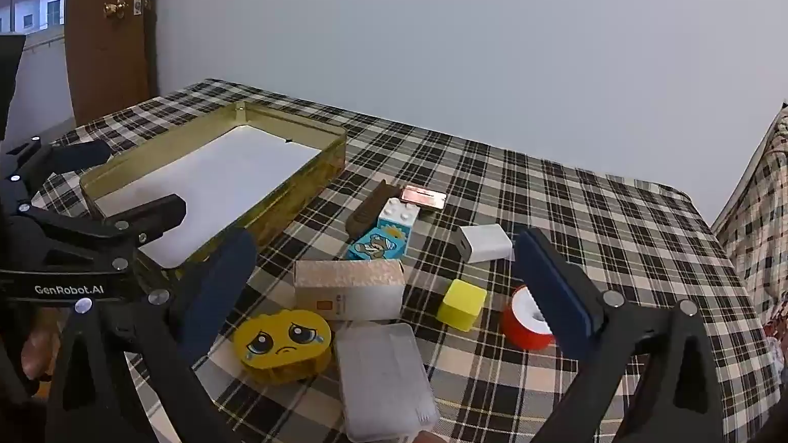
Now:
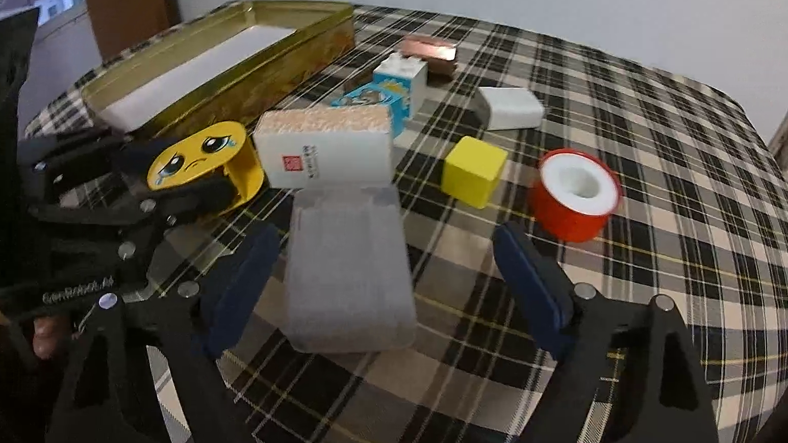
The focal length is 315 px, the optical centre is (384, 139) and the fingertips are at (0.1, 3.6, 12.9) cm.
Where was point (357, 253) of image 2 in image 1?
[391, 375]
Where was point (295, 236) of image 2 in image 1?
[341, 364]
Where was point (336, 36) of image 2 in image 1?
[332, 162]
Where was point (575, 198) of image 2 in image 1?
[534, 322]
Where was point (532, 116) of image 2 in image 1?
[503, 251]
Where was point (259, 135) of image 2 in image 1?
[300, 285]
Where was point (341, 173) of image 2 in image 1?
[364, 312]
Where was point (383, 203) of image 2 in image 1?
[401, 336]
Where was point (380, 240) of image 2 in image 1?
[404, 363]
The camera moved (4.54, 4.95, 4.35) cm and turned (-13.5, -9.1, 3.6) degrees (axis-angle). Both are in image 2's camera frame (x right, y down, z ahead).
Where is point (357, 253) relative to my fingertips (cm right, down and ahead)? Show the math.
In image 1: (391, 375)
Lens distortion: noticeable, but triangulation still works here
Corrected for the turn = (391, 375) rotated by (13.5, 9.1, -3.6) degrees = (449, 276)
Parallax in x = 449 - 357 = 92 px
Pixels from centre = 449 - 384 = 65 px
Depth = (focal length * move right - pixels from centre * move ahead) / parallax = (315 * 4.54 - 65 * 4.35) / 92 = (1430.1 - 282.75) / 92 = 1147.35 / 92 = 12.5 cm
Right of the camera: about -1.1 cm
Down from the camera: about 4.8 cm
From the fingertips = (right, down, depth) - fingertips = (-1.1, 4.8, 12.5) - (0.1, 3.6, 12.9) = (-1.2, 1.2, -0.4) cm
Between the fingers? yes
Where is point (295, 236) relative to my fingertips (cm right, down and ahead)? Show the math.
In image 1: (341, 364)
Lens distortion: noticeable, but triangulation still works here
Corrected for the turn = (341, 364) rotated by (13.5, 9.1, -3.6) degrees = (404, 266)
Parallax in x = 404 - 295 = 109 px
Pixels from centre = 404 - 384 = 20 px
Depth = (focal length * move right - pixels from centre * move ahead) / parallax = (315 * 4.54 - 20 * 4.35) / 109 = (1430.1 - 87) / 109 = 1343.1 / 109 = 12.3 cm
Right of the camera: about -3.7 cm
Down from the camera: about 4.0 cm
From the fingertips = (right, down, depth) - fingertips = (-3.7, 4.0, 12.3) - (0.1, 3.6, 12.9) = (-3.8, 0.4, -0.6) cm
Between the fingers? maybe
